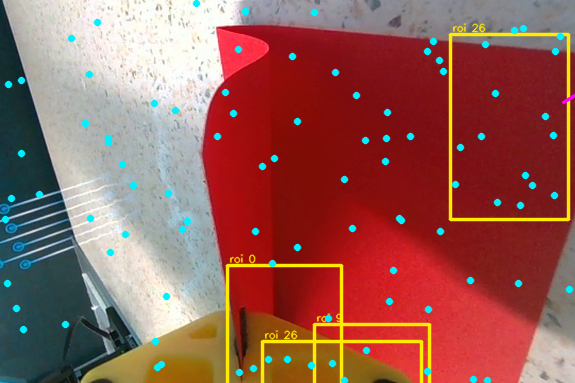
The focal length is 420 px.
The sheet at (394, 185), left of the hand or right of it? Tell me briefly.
The sheet at (394, 185)? right.
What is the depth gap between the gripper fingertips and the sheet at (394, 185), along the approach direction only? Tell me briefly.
Around 0.015 metres to go.
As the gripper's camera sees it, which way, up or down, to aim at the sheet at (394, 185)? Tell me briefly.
In the picture, up.
